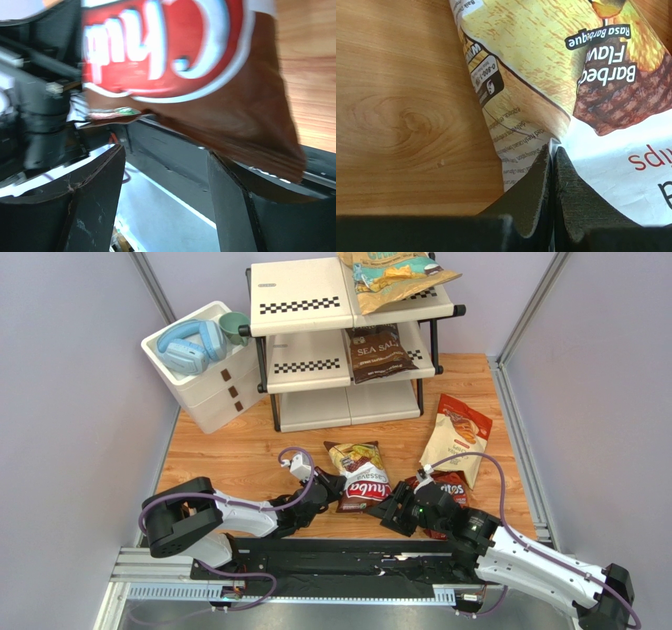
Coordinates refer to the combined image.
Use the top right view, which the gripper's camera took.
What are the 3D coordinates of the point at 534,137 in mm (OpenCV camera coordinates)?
(14, 5, 154)

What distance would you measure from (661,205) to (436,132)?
119 millimetres

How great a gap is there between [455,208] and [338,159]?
0.07m

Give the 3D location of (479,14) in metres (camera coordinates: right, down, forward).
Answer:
(-0.011, -0.052, 0.162)

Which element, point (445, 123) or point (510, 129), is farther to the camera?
point (445, 123)

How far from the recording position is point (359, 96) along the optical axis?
168mm

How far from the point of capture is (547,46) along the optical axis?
15.1cm

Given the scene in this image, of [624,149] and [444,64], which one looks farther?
[444,64]

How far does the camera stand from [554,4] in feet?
0.51

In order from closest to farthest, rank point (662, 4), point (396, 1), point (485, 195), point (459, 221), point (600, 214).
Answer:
point (459, 221)
point (600, 214)
point (396, 1)
point (485, 195)
point (662, 4)

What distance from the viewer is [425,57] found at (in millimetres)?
191

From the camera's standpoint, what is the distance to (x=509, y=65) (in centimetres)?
15.5

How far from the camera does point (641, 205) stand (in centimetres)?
14.6

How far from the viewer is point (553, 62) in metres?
0.15

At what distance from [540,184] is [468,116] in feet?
0.36

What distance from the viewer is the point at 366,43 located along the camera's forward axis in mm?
172

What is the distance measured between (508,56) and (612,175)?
6.9cm
